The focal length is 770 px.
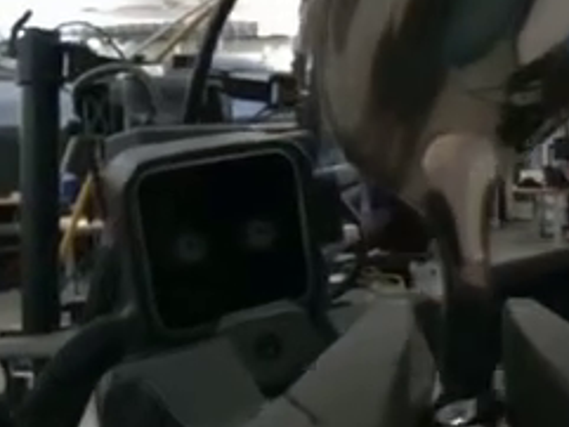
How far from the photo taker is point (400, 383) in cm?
7.9

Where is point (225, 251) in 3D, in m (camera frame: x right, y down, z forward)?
(-0.014, 0.009, 0.190)

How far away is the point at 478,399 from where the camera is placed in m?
0.100

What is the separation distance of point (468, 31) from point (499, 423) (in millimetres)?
52

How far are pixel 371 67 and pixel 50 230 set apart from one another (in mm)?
855

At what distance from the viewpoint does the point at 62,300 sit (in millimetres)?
944

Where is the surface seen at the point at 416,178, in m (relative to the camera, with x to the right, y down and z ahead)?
(0.019, -0.005, 0.106)

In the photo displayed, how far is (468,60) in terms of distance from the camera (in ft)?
0.331

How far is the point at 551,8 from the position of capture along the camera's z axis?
9.7 centimetres

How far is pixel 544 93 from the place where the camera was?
0.336ft

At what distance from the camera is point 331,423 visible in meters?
0.068

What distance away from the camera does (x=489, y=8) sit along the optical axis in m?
0.097

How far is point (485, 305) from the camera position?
0.103m

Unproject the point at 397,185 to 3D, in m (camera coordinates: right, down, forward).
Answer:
(0.016, -0.004, 0.107)
